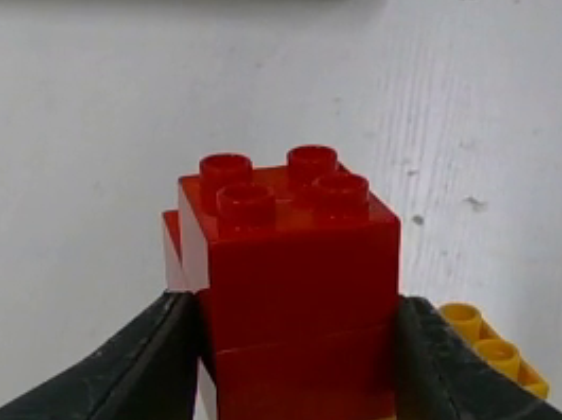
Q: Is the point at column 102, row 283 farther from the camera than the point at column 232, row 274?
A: Yes.
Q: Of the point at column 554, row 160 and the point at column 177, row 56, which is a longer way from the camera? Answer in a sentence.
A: Between the point at column 177, row 56 and the point at column 554, row 160, the one that lies farther from the camera is the point at column 177, row 56.
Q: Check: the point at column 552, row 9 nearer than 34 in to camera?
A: Yes.
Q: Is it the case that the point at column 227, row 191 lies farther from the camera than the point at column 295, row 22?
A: No.
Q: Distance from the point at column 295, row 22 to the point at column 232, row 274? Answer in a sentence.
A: The distance separating the point at column 232, row 274 and the point at column 295, row 22 is roughly 13.3 in.
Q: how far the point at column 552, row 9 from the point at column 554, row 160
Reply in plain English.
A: Straight-line distance, the point at column 552, row 9 to the point at column 554, row 160: 3.2 in.
